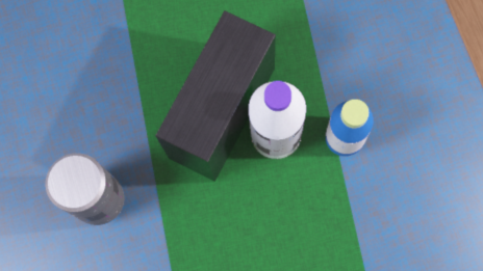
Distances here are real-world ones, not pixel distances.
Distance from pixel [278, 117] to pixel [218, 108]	0.07 m
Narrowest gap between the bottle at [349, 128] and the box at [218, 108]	0.10 m
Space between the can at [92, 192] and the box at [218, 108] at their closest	0.07 m
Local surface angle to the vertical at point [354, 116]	90 deg
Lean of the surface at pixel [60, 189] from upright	90 deg
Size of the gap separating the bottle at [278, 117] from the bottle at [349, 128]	0.03 m
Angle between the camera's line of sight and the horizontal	76 deg
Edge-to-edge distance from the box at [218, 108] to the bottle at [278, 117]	0.01 m
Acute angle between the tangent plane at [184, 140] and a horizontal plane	0 deg
